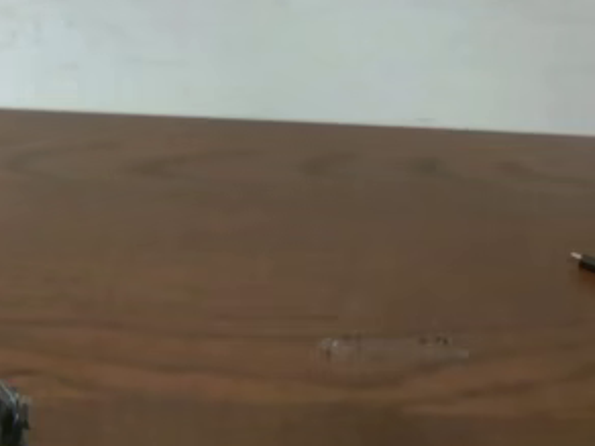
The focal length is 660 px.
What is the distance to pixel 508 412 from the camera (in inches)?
12.69

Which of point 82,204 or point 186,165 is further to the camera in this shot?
point 186,165

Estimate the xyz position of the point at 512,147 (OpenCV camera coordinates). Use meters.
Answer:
(0.194, -0.068, 0.585)

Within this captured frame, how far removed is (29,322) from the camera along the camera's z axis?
376 millimetres

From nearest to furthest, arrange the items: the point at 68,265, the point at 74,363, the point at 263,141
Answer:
1. the point at 74,363
2. the point at 68,265
3. the point at 263,141

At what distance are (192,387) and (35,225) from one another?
0.650 ft

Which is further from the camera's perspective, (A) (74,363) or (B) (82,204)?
(B) (82,204)

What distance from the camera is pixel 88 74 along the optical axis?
61.2 centimetres

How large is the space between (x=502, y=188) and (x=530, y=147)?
9.1 cm

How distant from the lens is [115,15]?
0.58m

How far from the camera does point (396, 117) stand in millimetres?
617

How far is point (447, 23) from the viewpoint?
0.57 metres

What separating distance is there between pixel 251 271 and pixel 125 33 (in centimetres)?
28.8

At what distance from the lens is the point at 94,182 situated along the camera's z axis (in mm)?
518

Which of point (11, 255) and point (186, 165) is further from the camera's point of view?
point (186, 165)

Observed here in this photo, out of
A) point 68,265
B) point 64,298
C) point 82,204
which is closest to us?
point 64,298

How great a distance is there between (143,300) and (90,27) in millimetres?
305

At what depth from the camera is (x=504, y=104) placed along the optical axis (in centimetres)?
60.4

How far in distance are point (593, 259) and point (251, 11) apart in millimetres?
347

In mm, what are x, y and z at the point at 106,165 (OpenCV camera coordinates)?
(-153, -46, 542)

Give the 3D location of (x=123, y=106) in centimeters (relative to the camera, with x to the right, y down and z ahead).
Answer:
(-16.2, -10.9, 62.7)

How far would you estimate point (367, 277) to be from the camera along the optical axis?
0.42 meters

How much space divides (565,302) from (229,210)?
0.24 m
